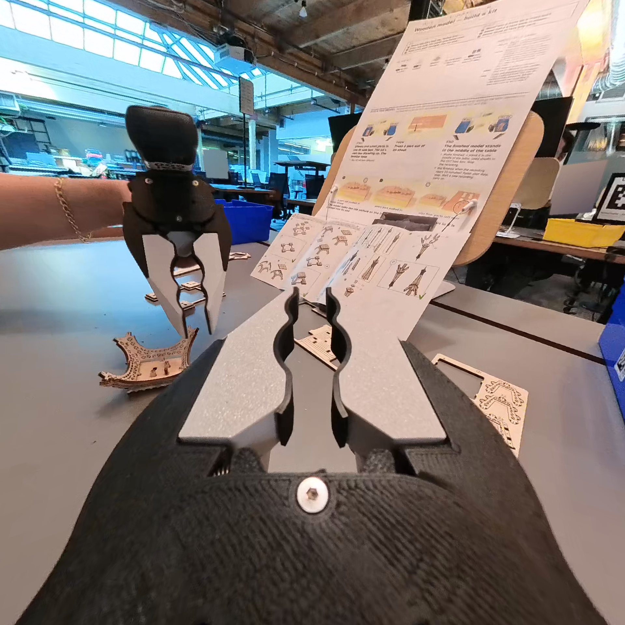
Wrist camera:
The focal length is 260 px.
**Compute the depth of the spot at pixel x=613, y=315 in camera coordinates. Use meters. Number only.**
0.358

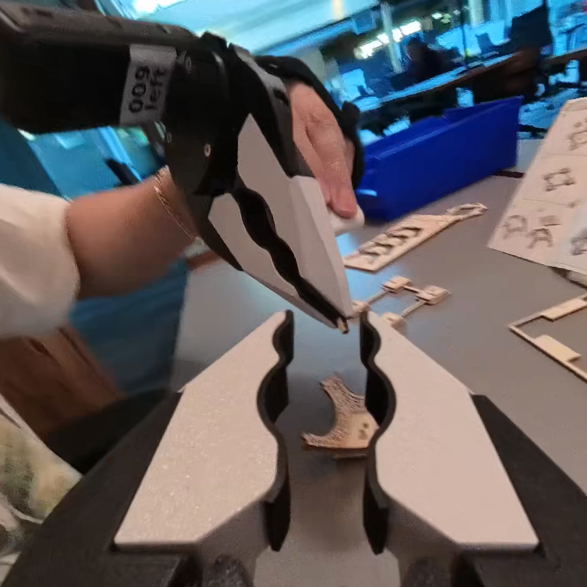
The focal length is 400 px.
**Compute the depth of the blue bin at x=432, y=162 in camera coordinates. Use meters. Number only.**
0.666

